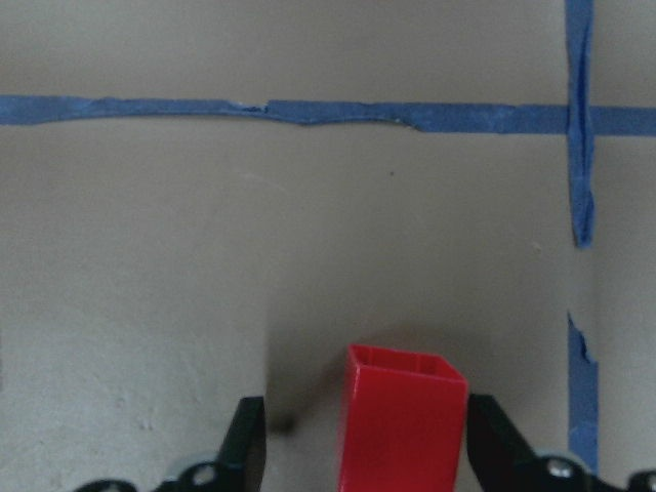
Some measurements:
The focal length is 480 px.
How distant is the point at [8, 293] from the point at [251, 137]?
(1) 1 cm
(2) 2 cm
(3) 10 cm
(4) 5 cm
(3) 10 cm
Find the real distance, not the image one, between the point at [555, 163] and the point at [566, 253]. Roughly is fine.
3 cm
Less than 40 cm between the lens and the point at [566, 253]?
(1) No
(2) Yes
(2) Yes
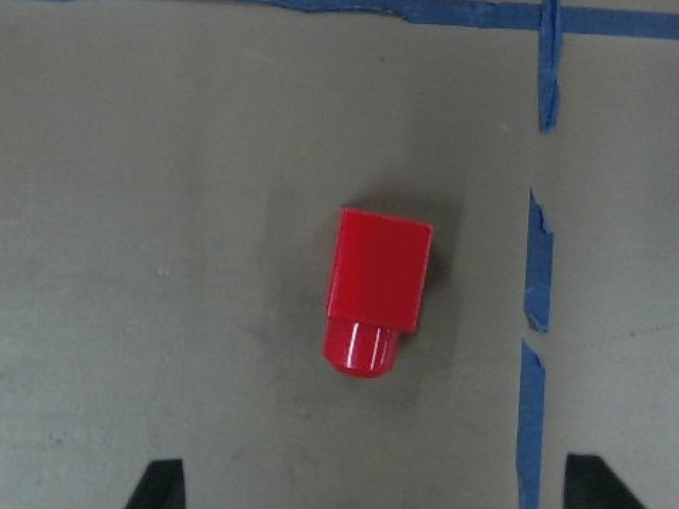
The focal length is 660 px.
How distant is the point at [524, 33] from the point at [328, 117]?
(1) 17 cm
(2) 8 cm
(2) 8 cm
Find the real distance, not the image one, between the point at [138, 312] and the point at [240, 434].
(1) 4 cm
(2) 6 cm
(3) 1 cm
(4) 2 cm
(2) 6 cm
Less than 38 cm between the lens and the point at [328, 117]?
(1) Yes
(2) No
(1) Yes
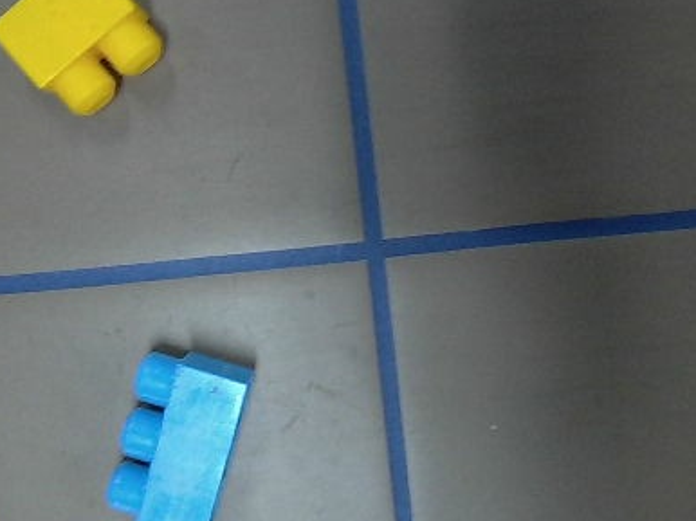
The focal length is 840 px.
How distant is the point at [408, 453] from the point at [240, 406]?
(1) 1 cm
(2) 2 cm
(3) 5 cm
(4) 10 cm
(4) 10 cm
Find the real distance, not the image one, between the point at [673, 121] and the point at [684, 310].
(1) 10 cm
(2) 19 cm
(1) 10 cm
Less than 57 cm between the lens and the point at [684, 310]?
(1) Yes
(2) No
(1) Yes
